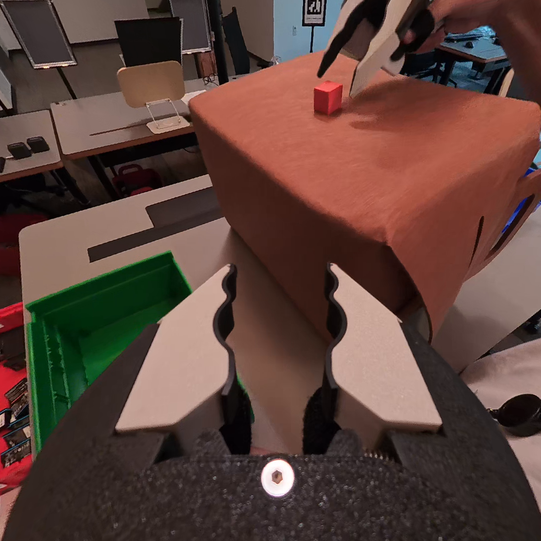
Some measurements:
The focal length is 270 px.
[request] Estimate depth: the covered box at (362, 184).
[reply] Estimated at 25.5 centimetres.
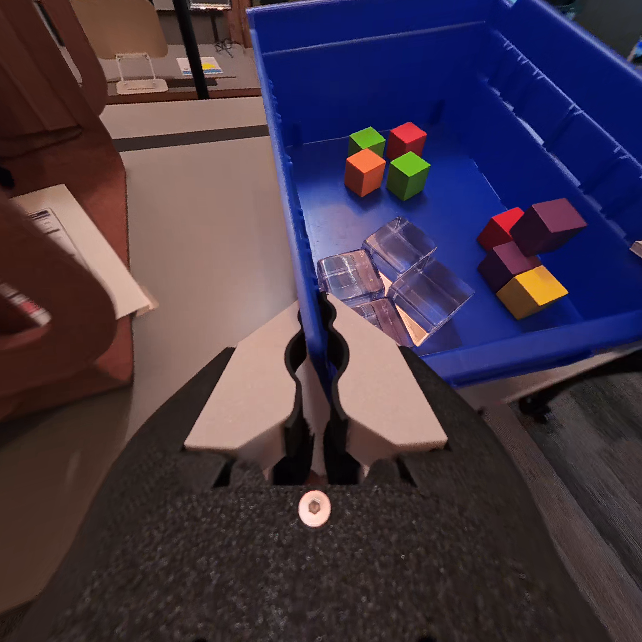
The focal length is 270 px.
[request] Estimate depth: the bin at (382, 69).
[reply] Estimated at 25.0 centimetres.
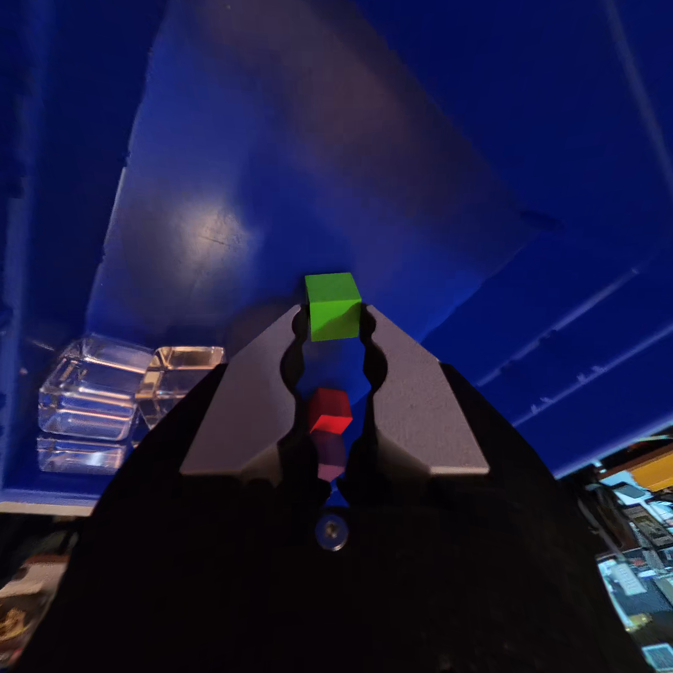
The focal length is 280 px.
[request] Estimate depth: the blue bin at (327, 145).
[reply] Estimated at 11.7 centimetres.
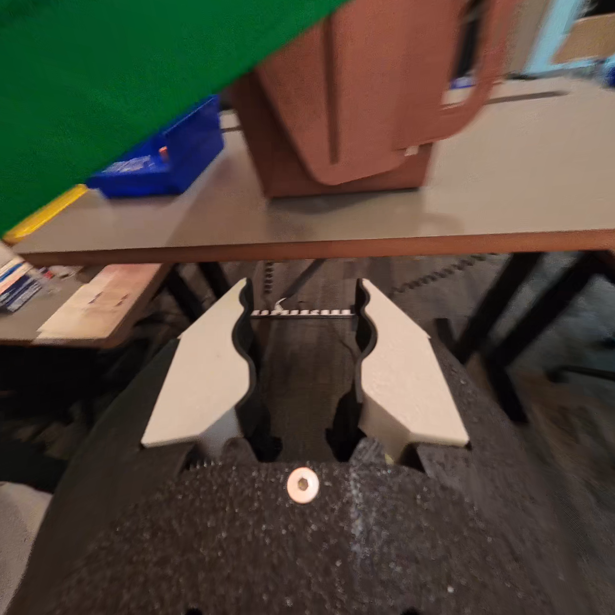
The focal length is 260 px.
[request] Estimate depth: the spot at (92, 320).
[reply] Estimated at 70.0 centimetres.
